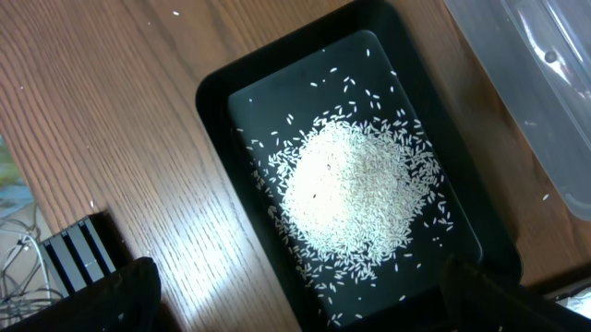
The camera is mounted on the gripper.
sensor-to-surface at (x=47, y=41) distance: 305 mm
lens-to-surface at (x=406, y=104) distance: 280 mm
the surface at (x=493, y=223) depth: 256 mm
the surface at (x=304, y=294) camera range: 285 mm
the surface at (x=350, y=311) camera range: 284 mm
the surface at (x=90, y=143) camera distance: 301 mm
the surface at (x=223, y=270) depth (from camera): 293 mm
